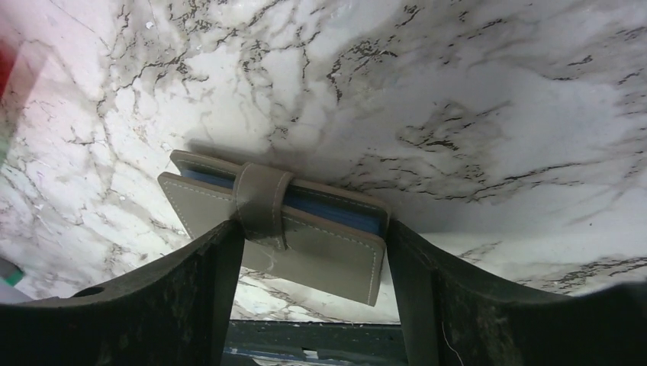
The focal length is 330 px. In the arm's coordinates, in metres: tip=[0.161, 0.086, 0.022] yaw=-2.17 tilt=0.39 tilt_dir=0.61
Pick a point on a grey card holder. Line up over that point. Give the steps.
Grey card holder: at (315, 224)
Where the gripper would land: (314, 226)
Offset right in the picture ~ 0.007 m
Offset up in the picture ~ 0.018 m
Picture right, in the arm's axes = (cos(yaw), sin(yaw)) = (cos(-2.17), sin(-2.17)) = (-0.564, -0.826)
Picture up, in the arm's axes = (-sin(yaw), cos(yaw)) = (0.826, -0.564)
Move = offset right * picture right + offset up * picture up = 0.007 * (-0.564, -0.826) + 0.018 * (0.826, -0.564) = (0.011, -0.016) m
Target = tip + move = (0.161, 0.086) + (0.011, -0.016) = (0.172, 0.070) m
Distance to move = sqrt(0.011**2 + (-0.016)**2) = 0.019 m
Lined up to begin with (within 0.02 m)? 0.019 < 0.02, so yes
